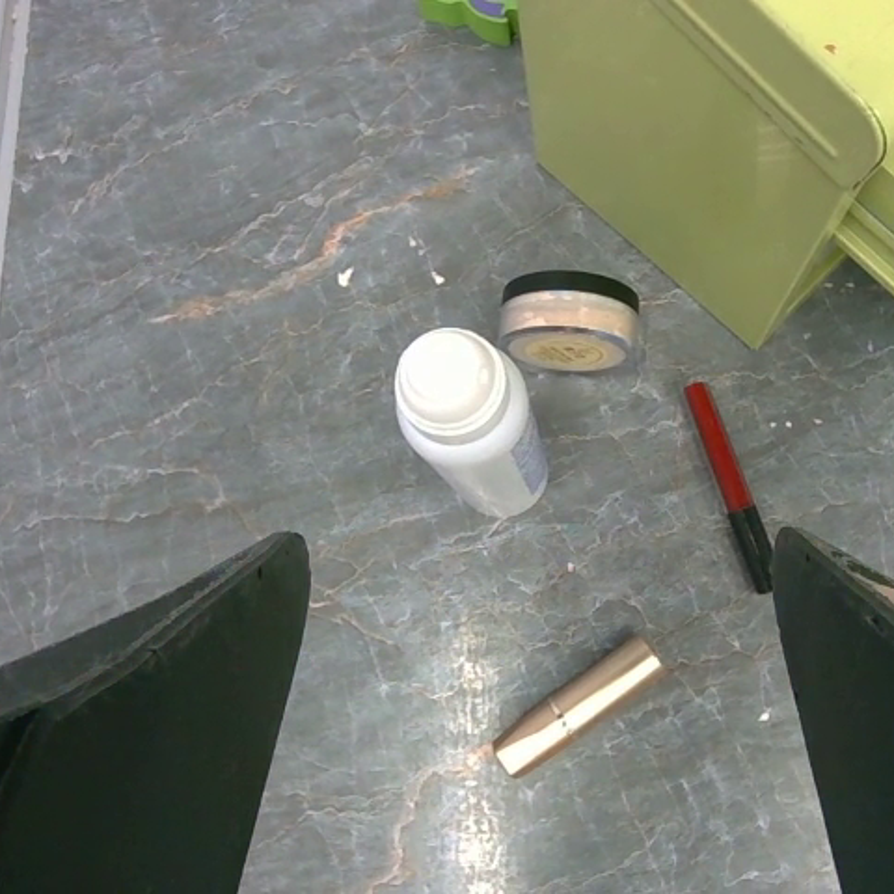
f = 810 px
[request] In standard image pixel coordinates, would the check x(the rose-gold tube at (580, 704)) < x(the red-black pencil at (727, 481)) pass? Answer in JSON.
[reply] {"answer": "yes"}
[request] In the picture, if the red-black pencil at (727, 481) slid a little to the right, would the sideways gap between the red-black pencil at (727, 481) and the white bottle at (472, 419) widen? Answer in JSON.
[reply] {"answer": "yes"}
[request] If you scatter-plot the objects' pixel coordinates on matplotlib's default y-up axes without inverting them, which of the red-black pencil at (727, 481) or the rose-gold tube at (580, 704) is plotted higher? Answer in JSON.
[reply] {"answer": "the rose-gold tube"}
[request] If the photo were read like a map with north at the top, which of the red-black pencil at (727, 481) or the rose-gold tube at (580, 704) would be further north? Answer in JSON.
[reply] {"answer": "the red-black pencil"}
